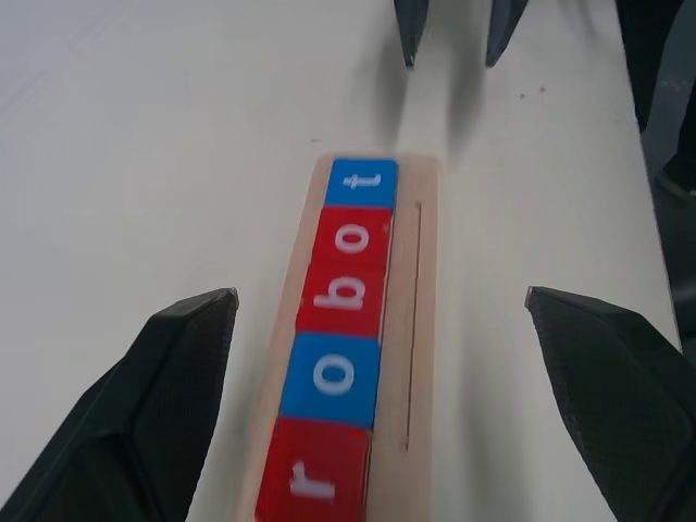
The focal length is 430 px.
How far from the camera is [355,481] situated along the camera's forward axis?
0.367 feet

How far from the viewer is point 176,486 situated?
69 millimetres

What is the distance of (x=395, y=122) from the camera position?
0.785ft

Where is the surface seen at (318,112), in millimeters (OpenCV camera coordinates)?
(-18, -89, 250)

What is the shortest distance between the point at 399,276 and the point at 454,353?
0.035 meters

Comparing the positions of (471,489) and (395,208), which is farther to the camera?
(395,208)

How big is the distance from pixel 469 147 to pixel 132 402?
0.667 ft

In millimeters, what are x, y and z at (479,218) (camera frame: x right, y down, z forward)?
(58, -20, 189)

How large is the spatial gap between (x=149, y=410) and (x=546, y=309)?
0.081 m

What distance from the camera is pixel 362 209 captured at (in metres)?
0.168

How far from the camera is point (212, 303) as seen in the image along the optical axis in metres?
0.090

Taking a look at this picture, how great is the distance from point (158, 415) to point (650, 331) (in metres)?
0.081

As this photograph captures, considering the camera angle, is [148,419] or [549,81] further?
[549,81]

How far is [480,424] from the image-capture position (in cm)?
14.3

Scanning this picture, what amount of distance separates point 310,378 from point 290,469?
0.082 feet

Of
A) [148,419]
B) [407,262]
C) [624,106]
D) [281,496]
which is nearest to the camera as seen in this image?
[148,419]

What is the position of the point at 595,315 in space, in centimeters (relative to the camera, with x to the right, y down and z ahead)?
(4.5, 0.9, 7.7)

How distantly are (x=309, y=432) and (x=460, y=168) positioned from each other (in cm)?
14.9

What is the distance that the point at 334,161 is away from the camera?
0.202 m

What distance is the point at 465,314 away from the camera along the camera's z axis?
16.0cm

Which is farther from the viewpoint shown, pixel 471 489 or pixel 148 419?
pixel 471 489

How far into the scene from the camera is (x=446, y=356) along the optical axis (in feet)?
0.497

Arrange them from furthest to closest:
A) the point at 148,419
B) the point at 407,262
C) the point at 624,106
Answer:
1. the point at 624,106
2. the point at 407,262
3. the point at 148,419
